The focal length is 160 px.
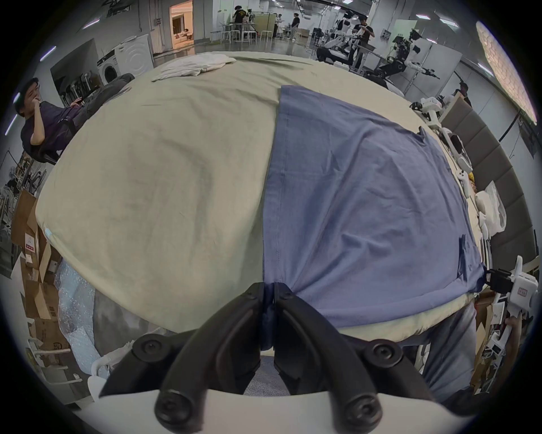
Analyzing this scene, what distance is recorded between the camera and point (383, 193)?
0.205 m

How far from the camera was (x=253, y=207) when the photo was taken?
0.571ft

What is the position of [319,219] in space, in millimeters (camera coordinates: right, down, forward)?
(54, 3, 172)

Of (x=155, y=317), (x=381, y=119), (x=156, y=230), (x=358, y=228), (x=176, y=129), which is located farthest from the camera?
(x=381, y=119)

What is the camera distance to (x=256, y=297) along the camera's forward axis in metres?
0.087

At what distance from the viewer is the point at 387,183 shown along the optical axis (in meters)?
0.214

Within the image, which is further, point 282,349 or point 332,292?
point 332,292

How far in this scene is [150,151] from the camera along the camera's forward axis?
7.59 inches

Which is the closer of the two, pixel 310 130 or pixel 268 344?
pixel 268 344

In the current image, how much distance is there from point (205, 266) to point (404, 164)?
0.384 meters

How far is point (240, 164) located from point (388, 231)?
0.725 ft

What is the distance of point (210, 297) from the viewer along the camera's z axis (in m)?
0.136

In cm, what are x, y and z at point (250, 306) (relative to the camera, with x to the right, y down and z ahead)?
(-1.1, 4.9, 7.9)

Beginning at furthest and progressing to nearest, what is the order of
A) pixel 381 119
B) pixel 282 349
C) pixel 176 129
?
pixel 381 119
pixel 176 129
pixel 282 349

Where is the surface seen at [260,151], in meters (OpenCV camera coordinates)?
(-0.014, -0.090, 0.207)

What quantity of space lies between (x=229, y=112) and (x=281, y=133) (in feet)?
0.355

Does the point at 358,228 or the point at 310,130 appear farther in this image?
the point at 310,130

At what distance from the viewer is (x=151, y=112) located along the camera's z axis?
0.782ft

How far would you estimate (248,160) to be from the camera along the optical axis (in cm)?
19.9

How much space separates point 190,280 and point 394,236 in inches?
10.35

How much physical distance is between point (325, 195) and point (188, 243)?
0.541ft

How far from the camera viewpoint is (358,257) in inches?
6.47

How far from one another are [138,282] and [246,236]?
13.6cm
